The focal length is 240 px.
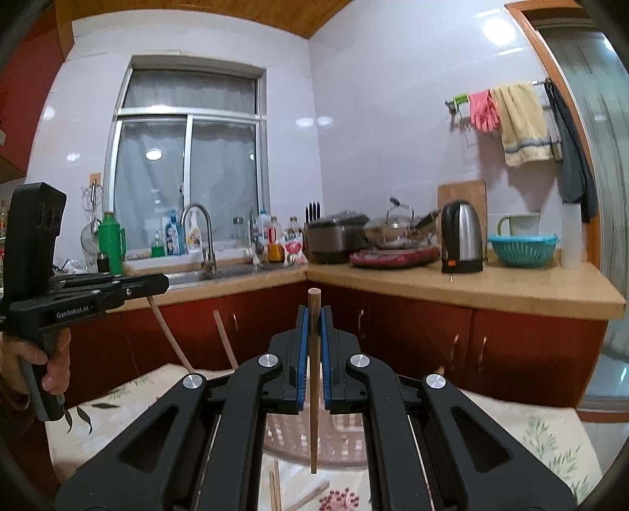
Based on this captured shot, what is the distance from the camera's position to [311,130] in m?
1.77

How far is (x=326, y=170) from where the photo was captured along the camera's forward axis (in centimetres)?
177.8

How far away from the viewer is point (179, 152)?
4.503 ft

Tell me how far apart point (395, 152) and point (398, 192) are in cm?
23.5

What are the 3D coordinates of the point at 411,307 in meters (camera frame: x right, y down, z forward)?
(0.274, 0.155, 0.640)

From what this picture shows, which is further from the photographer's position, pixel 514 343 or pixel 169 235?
pixel 169 235

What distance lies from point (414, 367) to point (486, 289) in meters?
0.33

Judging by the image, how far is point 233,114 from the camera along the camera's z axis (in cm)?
151.7

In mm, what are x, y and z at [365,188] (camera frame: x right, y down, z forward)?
(319, -413, 1477)

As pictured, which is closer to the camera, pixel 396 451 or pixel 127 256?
pixel 396 451

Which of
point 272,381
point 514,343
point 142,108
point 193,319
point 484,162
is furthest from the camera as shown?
point 142,108

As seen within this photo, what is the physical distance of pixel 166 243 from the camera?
3.985ft

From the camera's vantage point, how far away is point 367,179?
57.36 inches

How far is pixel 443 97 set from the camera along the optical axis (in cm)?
92.9

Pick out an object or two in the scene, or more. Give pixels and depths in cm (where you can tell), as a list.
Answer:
- round wooden chopstick (315, 393)
- cloth (298, 482)
- pale slotted basket (299, 436): 26.5 cm

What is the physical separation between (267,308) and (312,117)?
5.177 feet

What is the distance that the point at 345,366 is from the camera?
0.08 m

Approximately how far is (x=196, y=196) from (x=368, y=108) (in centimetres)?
127.4
